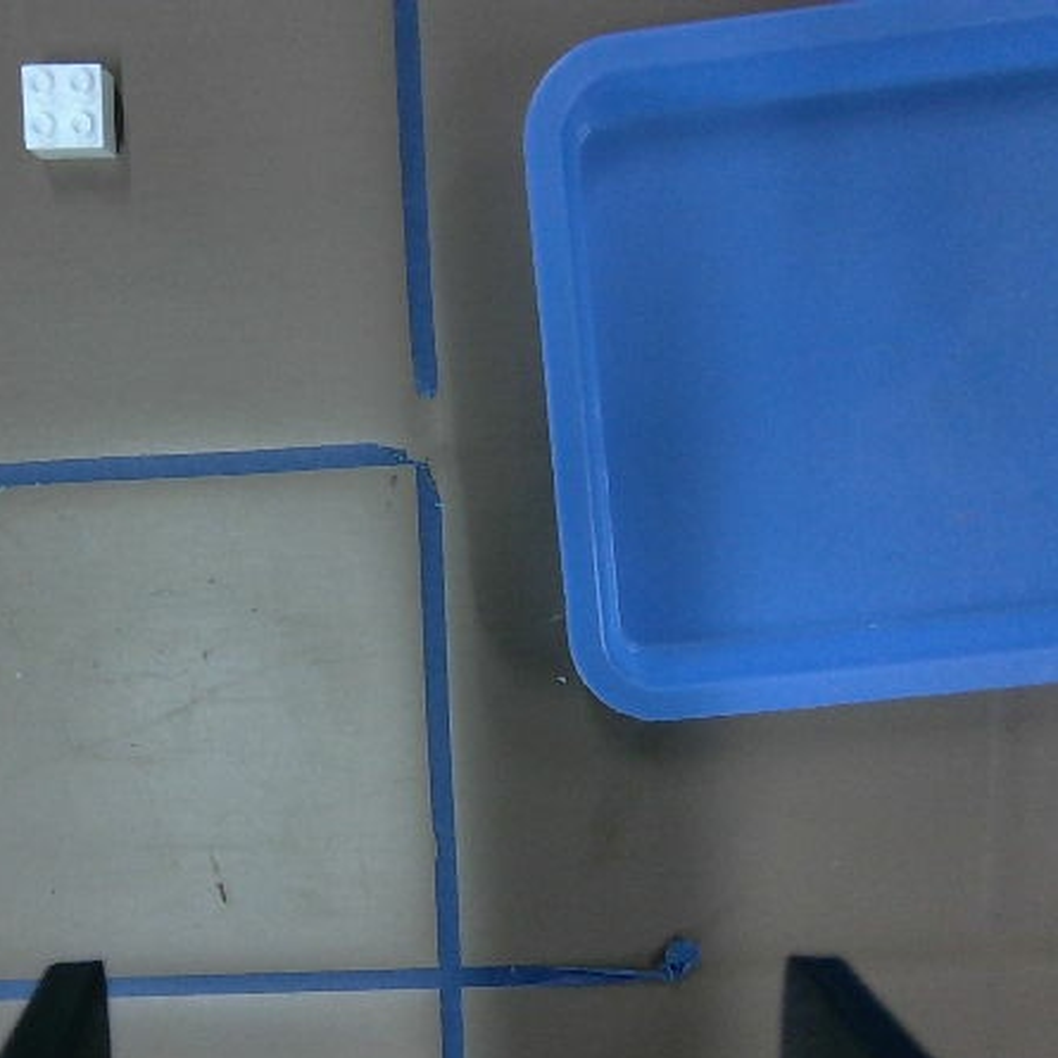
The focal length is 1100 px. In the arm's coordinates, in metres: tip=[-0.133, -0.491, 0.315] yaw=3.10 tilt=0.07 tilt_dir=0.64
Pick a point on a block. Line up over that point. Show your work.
Block: pixel (65, 96)
Where the gripper would land: (434, 595)
Offset right in the image ≈ -0.149 m
Offset up in the image ≈ 0.208 m
Image right, in the arm's axes = (cos(yaw), sin(yaw)) = (cos(3.10), sin(3.10)) = (-0.999, 0.042)
Image up, in the arm's axes = (-sin(yaw), cos(yaw)) = (-0.042, -0.999)
Move = offset right × image right + offset up × image up = -0.149 × (-0.999, 0.042) + 0.208 × (-0.042, -0.999) = (0.140, -0.214) m
New position = tip + move = (-0.133, -0.491) + (0.140, -0.214) = (0.007, -0.705) m
Distance to move = √(0.140² + (-0.214)²) = 0.256 m
Lined up already (within 0.02 m)? 0.256 ≥ 0.02, so no
